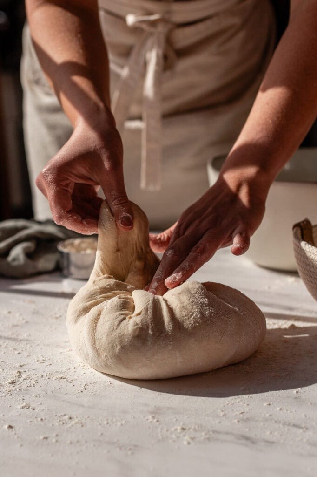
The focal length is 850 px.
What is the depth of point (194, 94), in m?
1.57
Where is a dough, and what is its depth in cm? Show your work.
Pixel: (154, 319)
Edge pixels: (82, 286), (253, 351)
Size in the image = √((253 − 82)² + (351 − 286)²) = 183 px
Actual size ≈ 22.0 cm
Depth = focal length × actual size / size in the image = 850 × 22.0 / 183 = 102.2 cm
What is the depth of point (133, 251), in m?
1.14
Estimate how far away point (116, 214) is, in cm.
111.3
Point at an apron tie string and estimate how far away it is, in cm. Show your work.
Pixel: (151, 91)
Edge pixels: (145, 15), (145, 187)
Size in the image = 187 − 15 = 172 px
Actual size ≈ 30.3 cm
Depth = focal length × actual size / size in the image = 850 × 30.3 / 172 = 149.7 cm
